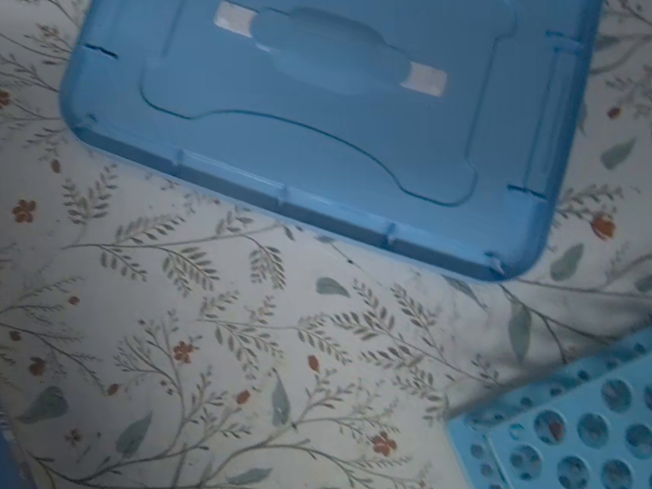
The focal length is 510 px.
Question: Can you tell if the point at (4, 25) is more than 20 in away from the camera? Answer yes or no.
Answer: No

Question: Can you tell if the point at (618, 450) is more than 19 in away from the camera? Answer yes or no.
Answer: No

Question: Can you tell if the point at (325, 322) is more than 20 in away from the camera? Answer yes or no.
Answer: No

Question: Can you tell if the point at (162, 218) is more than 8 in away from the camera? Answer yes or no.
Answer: Yes

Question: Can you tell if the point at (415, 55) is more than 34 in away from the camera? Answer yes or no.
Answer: No

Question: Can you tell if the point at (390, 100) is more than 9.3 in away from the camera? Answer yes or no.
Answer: Yes

